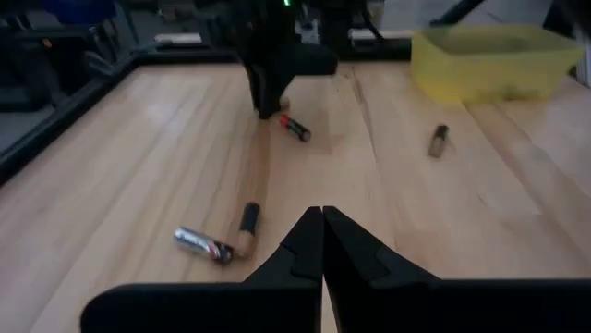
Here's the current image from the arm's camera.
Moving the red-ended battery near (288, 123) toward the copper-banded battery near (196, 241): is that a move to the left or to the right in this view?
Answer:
left
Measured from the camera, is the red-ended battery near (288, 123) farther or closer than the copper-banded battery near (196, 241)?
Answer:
farther
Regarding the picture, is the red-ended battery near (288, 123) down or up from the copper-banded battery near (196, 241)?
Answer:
up
